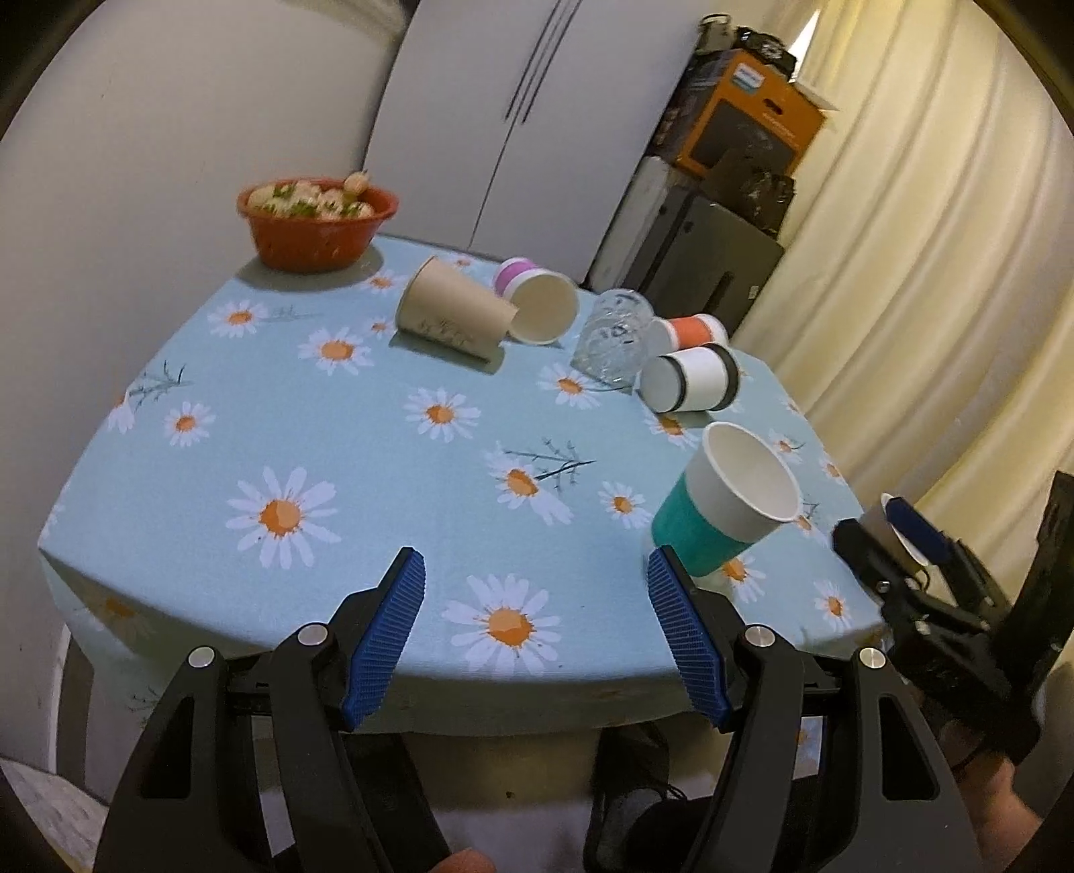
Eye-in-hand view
Could you tell me whether the plain brown paper cup at (445, 307) would fit into a gap 88 millimeters wide? Write 1 for yes and 0 for no.
1
Looking at this photo, what's the depth of the orange box at (721, 122)?
Along the camera's viewing axis, the orange box at (721, 122) is 959 millimeters out.
